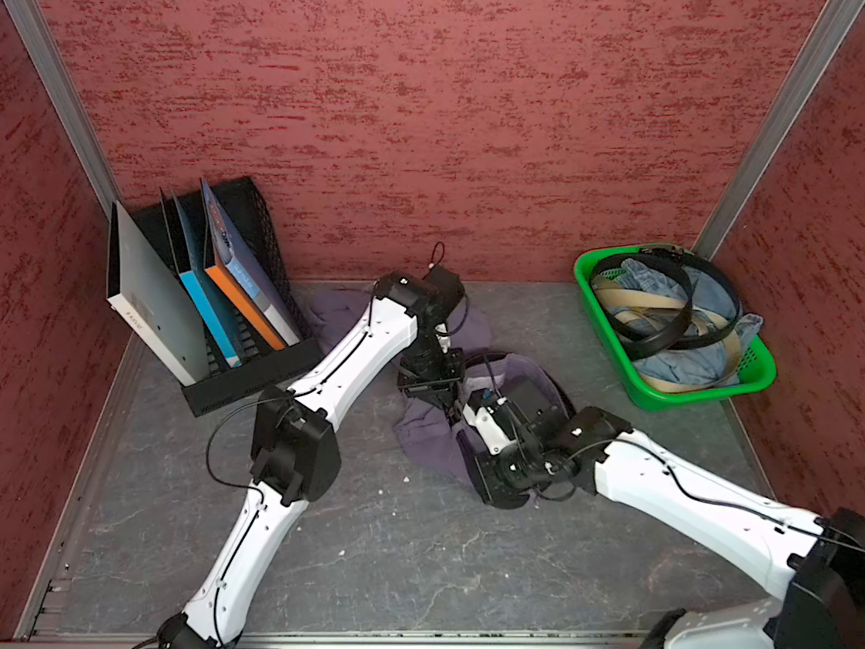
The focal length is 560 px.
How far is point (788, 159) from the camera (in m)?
0.954
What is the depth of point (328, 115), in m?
0.957
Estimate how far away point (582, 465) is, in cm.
56.5
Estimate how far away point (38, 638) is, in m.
0.815
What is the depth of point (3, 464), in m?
0.806
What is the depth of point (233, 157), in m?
1.023
